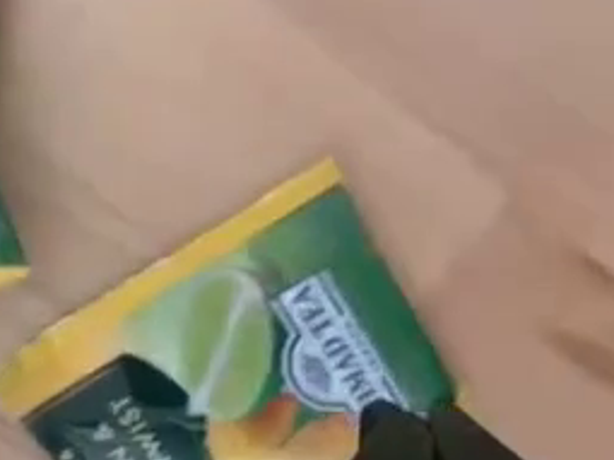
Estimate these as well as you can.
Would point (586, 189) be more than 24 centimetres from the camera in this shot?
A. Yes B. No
B
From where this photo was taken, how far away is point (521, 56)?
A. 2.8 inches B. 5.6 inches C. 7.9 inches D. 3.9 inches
B
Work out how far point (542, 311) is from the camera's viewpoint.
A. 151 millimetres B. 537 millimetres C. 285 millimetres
A
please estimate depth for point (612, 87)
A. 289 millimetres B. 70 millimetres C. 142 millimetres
C
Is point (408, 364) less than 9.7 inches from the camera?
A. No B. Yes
B
